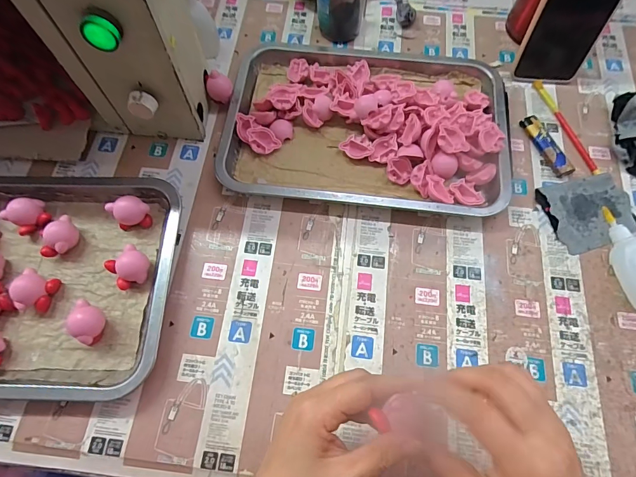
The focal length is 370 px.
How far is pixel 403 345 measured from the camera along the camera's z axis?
348 millimetres

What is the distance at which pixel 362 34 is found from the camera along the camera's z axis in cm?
49.4

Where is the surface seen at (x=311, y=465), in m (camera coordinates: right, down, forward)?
(-0.004, 0.137, 0.225)

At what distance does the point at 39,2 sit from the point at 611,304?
0.560 m

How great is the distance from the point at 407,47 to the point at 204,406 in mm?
479

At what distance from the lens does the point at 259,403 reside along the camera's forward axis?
32.9 cm

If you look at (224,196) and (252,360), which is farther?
(224,196)

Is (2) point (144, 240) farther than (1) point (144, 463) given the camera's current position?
Yes

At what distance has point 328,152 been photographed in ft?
1.392

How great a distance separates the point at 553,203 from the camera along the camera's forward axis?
0.395 meters

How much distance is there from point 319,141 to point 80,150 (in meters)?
0.266

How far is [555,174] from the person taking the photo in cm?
41.2

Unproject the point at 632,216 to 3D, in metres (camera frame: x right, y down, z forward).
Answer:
(0.330, -0.023, 0.391)

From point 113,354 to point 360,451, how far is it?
243mm

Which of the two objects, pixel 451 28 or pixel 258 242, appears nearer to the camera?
pixel 258 242

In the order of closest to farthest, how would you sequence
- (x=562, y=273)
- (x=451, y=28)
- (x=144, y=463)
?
1. (x=144, y=463)
2. (x=562, y=273)
3. (x=451, y=28)

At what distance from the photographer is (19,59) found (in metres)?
0.418

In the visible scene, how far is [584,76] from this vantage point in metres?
0.464

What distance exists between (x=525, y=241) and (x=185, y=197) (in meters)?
0.361

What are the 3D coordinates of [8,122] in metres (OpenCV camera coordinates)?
(-0.343, -0.128, 0.413)

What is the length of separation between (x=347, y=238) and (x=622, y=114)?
1.134ft

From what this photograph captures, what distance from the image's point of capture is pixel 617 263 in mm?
362

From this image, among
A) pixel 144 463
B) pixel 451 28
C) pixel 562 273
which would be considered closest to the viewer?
pixel 144 463
